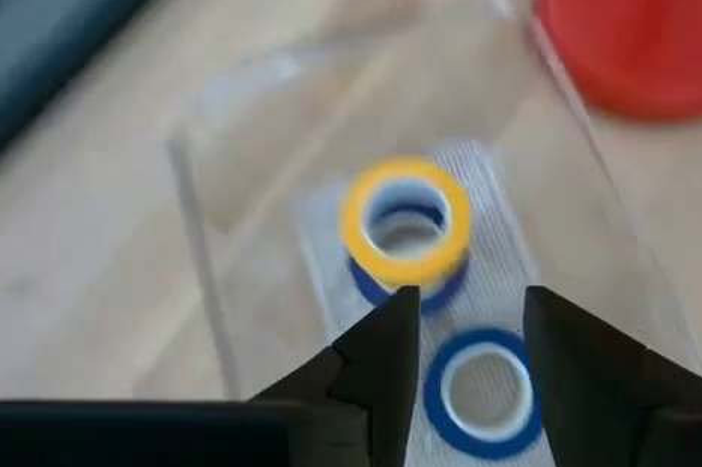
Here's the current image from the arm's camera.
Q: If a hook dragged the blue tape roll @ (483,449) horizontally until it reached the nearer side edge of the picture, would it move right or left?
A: Right.
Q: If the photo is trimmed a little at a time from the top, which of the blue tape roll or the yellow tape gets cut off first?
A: The yellow tape.
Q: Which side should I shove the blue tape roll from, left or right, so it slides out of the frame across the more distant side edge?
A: Right.
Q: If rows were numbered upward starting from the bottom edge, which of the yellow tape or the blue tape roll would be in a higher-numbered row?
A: The yellow tape.
